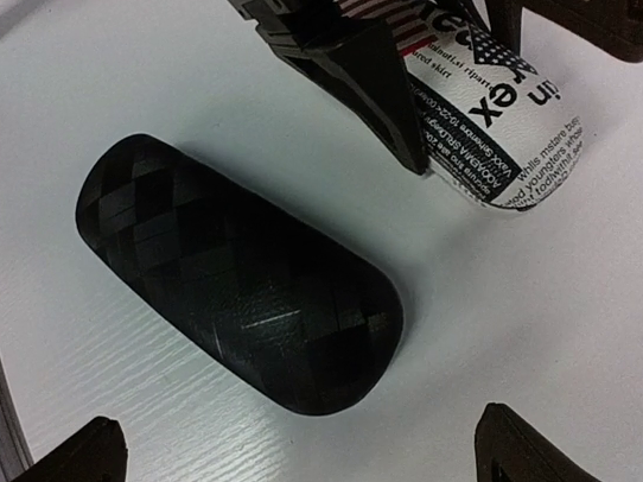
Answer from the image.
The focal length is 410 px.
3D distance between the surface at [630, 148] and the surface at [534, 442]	0.171 metres
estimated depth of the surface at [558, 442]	0.136 metres
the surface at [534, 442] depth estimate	0.074 metres
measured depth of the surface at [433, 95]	0.150 metres
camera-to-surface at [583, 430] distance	0.135 metres
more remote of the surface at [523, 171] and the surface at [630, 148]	the surface at [630, 148]
